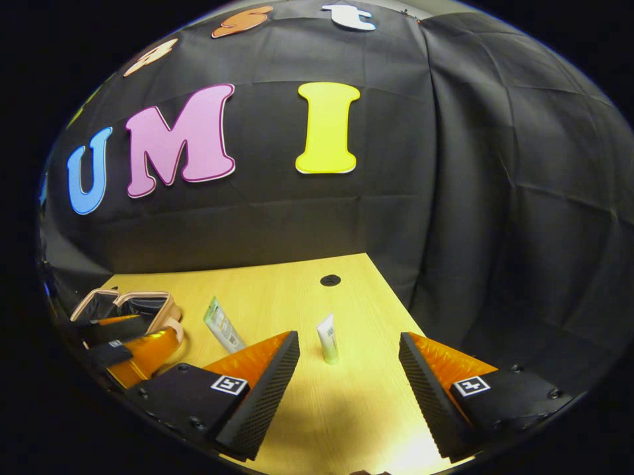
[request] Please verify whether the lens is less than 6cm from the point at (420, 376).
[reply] Nope.
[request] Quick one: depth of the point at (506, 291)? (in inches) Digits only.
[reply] 17.3
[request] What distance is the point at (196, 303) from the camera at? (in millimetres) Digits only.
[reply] 485
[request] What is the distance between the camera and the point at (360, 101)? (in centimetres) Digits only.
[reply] 49.0
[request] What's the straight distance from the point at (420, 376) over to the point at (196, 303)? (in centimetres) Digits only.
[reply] 57.2
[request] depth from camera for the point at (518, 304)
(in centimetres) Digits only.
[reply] 39.5
